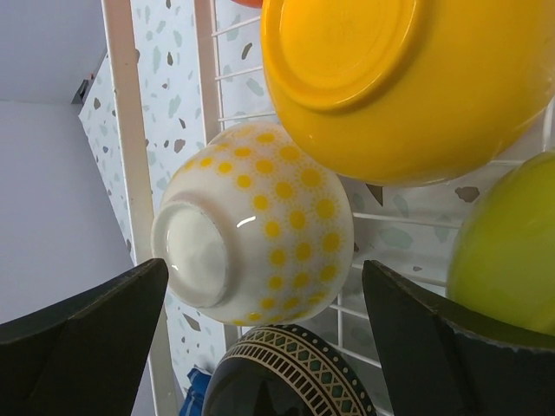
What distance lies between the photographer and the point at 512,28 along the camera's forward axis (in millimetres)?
88

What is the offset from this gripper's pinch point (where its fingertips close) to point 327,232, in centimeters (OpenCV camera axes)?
(2.9, -1.4, 1.0)

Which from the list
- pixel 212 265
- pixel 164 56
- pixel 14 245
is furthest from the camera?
pixel 14 245

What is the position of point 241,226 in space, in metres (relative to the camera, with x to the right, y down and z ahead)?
(-0.018, 0.007, 0.145)

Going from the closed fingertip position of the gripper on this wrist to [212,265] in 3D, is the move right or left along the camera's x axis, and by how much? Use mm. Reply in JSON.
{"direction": "left", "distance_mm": 23}

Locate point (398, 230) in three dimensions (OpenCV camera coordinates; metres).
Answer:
(0.069, 0.012, 0.201)

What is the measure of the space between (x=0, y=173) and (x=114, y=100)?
0.359 m

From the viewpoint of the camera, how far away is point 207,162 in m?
0.161

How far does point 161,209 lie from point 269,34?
0.310 ft

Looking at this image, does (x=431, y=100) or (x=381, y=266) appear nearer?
(x=431, y=100)

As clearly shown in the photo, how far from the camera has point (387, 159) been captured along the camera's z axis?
0.379ft

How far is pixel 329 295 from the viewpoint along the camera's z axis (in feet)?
0.572

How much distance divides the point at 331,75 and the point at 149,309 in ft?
0.342

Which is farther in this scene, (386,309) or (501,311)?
(386,309)

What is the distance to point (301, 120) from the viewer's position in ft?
0.400

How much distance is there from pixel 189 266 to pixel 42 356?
0.093m

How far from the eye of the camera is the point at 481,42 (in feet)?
0.289

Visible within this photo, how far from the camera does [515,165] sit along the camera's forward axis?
15.9cm

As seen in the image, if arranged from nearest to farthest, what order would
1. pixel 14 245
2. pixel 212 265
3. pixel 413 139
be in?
pixel 413 139 → pixel 212 265 → pixel 14 245

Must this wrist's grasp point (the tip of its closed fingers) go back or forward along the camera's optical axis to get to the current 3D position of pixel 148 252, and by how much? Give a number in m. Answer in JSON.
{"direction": "forward", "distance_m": 0.042}

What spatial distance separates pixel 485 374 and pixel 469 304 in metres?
0.040

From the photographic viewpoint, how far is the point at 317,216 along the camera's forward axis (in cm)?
15.6

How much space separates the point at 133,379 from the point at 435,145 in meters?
0.127

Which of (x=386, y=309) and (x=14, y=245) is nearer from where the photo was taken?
(x=386, y=309)

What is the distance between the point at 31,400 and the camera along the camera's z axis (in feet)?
0.221

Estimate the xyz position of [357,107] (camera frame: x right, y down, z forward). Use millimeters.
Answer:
(22, -31, 101)

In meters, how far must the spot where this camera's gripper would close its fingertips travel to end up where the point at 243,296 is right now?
0.018
